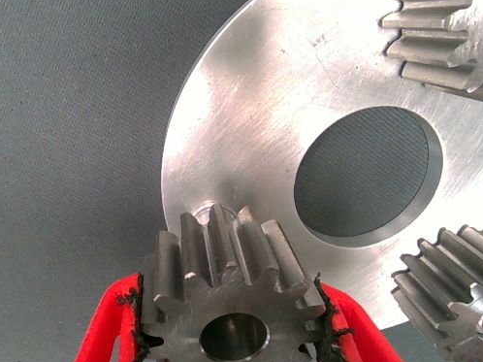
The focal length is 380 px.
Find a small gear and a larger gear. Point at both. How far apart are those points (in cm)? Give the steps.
Small gear: pixel (232, 303), depth ≈ 7.9 cm
Larger gear: pixel (445, 16), depth ≈ 8.1 cm
Difference across the image ≈ 7.7 cm
Depth difference = 8.1 - 7.9 = 0.2 cm
Straight-line distance = √(difference across the image² + depth difference²) = √(7.7² + 0.2²) = 7.7 cm
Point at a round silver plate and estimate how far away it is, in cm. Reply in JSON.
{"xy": [298, 62], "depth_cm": 10.6}
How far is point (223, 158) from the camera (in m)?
0.118
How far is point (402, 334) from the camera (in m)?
0.168
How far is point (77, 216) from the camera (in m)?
0.136
